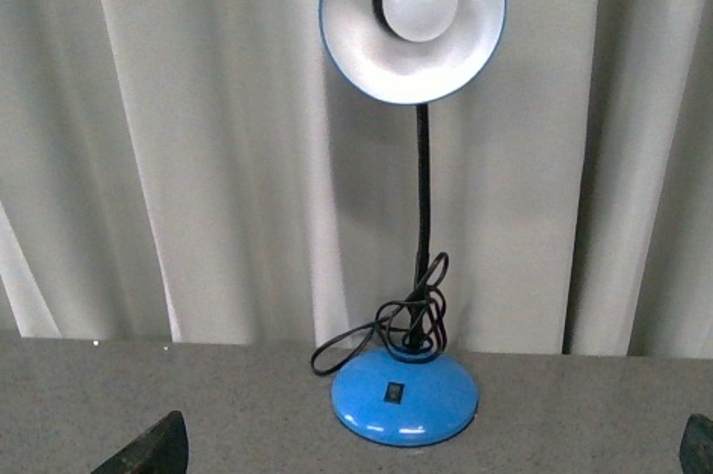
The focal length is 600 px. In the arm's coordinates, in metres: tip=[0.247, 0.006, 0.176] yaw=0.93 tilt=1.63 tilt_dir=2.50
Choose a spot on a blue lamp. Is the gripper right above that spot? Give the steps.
Blue lamp: at (405, 396)
Going straight down, the gripper lands: below the image
Offset right in the image ≈ 0.015 m
Offset up in the image ≈ 0.360 m
Image right, in the arm's axes = (cos(yaw), sin(yaw)) = (cos(0.93), sin(0.93)) = (0.598, 0.802)
Image up, in the arm's axes = (-sin(yaw), cos(yaw)) = (-0.802, 0.598)
Move = offset right × image right + offset up × image up = 0.015 × (0.598, 0.802) + 0.360 × (-0.802, 0.598) = (-0.280, 0.227) m
Target = tip + move = (0.247, 0.006) + (-0.280, 0.227) = (-0.033, 0.233) m
Distance to move = √((-0.280)² + 0.227²) = 0.360 m
Lined up (within 0.02 m)? 0.360 ≥ 0.02, so no
